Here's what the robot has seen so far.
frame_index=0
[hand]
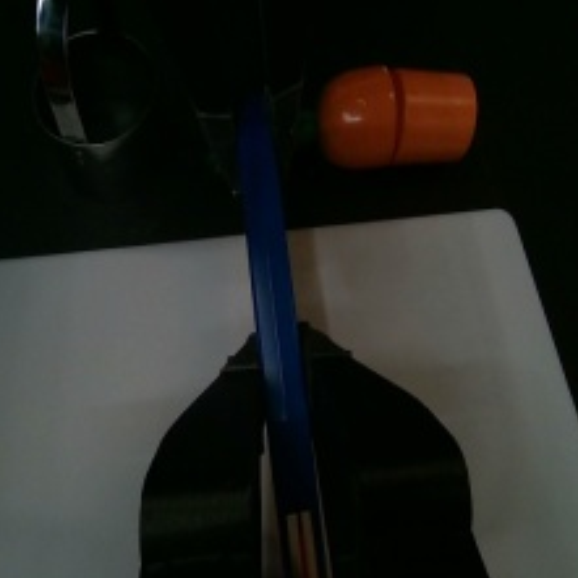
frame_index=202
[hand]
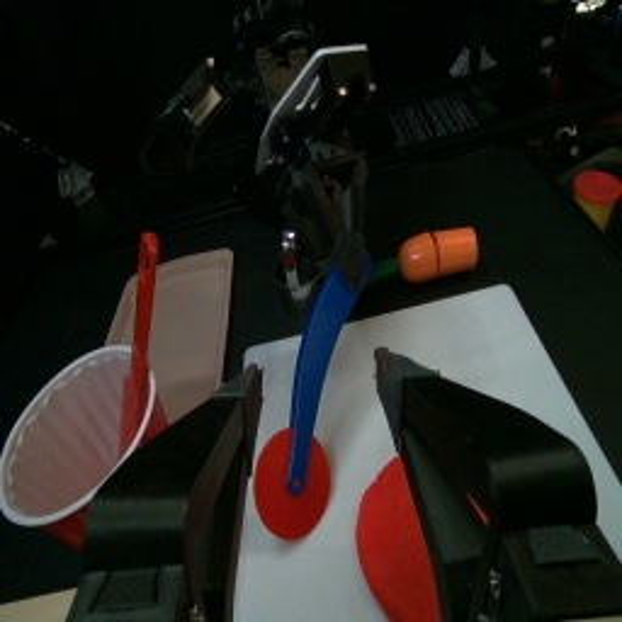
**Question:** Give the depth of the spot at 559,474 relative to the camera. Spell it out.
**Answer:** Seven centimetres.

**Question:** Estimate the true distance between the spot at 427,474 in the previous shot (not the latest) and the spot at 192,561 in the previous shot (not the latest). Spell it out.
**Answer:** Four centimetres.

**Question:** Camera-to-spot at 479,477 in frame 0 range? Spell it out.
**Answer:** Fifteen centimetres.

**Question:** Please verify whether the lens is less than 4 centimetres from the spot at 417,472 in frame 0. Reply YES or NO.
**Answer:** NO.

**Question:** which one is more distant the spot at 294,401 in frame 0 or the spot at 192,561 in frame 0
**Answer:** The spot at 294,401 in frame 0.

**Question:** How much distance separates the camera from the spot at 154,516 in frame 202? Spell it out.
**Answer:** Seven centimetres.

